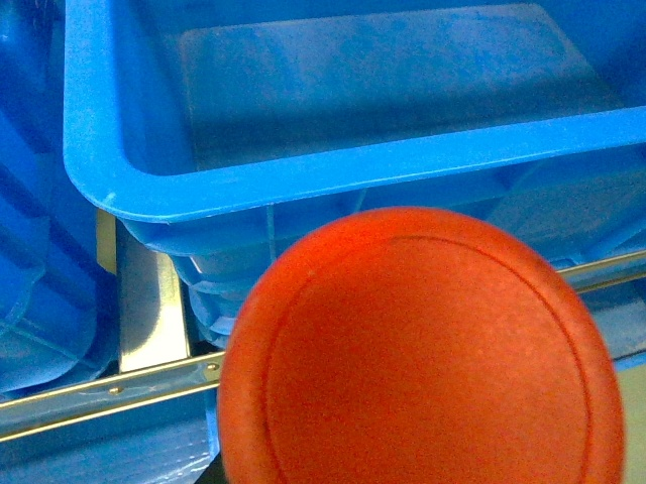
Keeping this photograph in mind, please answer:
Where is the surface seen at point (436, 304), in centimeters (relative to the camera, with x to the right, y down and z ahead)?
(1.9, 0.9, 7.5)

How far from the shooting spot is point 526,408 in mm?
70

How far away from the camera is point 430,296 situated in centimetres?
7.5

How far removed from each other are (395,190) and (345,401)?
84 mm

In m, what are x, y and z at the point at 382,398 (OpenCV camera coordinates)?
(0.008, 0.025, 0.071)

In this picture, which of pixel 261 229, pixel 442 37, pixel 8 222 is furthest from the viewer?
pixel 442 37

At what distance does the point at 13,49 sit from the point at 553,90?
42.5cm

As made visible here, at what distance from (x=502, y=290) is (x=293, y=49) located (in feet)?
1.234

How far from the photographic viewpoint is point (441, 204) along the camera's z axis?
0.152 m

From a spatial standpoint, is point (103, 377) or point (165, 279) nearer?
point (103, 377)

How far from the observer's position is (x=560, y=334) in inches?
2.90

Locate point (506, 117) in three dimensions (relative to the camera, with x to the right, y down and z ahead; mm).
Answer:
(161, -127, 379)

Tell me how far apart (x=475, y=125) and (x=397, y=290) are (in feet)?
1.123

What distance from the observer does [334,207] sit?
0.135 m

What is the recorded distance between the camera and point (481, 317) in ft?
0.245

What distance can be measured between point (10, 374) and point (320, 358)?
0.198 m

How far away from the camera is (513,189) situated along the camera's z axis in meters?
0.154

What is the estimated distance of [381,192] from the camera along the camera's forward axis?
0.446 ft

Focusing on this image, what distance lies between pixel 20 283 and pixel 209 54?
28.3cm

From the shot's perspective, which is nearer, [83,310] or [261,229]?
[261,229]

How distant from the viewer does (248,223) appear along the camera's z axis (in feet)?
0.429

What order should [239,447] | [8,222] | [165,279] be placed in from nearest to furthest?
[239,447] < [8,222] < [165,279]

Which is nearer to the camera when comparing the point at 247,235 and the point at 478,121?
the point at 247,235
